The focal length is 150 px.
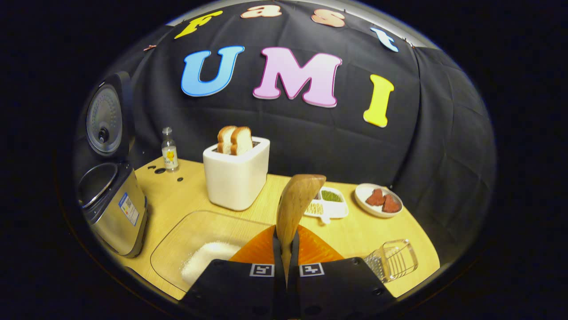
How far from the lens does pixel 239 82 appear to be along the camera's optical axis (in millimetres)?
489

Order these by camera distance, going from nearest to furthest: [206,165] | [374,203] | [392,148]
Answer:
1. [206,165]
2. [374,203]
3. [392,148]

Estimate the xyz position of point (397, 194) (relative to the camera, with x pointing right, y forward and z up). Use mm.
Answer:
(735, 697, -231)

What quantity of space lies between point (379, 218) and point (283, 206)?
41.3 cm

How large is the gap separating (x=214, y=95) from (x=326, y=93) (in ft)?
1.60

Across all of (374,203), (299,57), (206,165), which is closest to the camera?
(206,165)

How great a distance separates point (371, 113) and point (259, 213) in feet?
2.22

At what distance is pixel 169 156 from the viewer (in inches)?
15.98

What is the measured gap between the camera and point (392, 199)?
411 mm

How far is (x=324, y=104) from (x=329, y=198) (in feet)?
1.41

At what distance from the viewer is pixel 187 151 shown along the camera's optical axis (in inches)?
23.24

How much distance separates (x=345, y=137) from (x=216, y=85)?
2.110ft

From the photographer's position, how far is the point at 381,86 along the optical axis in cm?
49.8

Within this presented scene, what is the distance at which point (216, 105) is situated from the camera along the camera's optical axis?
0.52 meters

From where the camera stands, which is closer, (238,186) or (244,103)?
(238,186)

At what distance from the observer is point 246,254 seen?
0.261 feet

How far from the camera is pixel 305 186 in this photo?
0.10 metres

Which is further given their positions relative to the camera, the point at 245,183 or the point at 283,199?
the point at 245,183

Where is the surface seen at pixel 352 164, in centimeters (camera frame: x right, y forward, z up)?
(34.2, 66.7, -0.5)

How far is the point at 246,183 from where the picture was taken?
0.31 metres

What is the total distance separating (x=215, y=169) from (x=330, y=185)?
1.358ft

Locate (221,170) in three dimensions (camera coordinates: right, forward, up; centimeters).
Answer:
(-13.6, 28.4, -1.6)

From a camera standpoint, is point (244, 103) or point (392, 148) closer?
point (244, 103)
